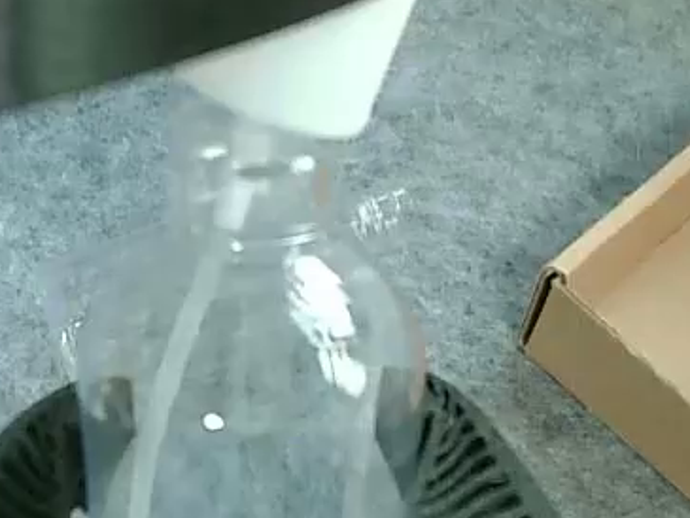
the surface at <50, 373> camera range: 249 mm
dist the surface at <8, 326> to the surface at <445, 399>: 183 mm
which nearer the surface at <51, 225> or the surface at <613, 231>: the surface at <613, 231>
